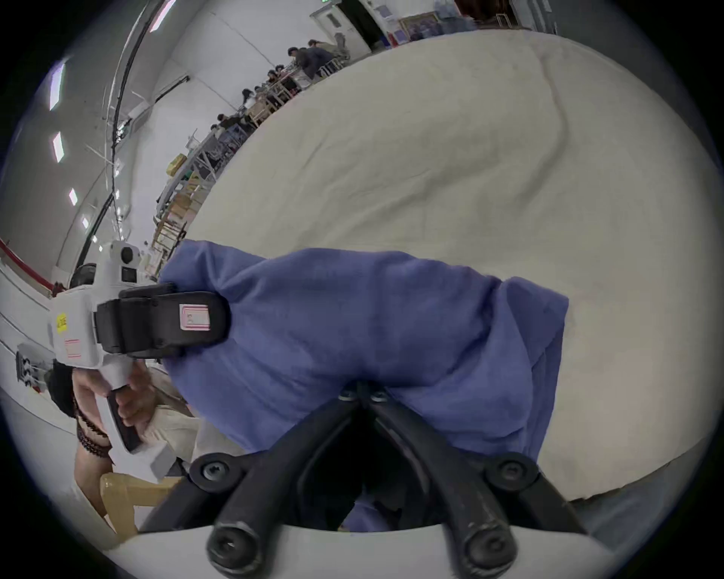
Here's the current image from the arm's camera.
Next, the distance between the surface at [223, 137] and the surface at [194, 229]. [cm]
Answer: 590.0 centimetres
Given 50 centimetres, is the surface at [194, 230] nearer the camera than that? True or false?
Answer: false
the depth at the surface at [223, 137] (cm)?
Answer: 403.3 centimetres
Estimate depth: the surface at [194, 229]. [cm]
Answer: 77.0 centimetres
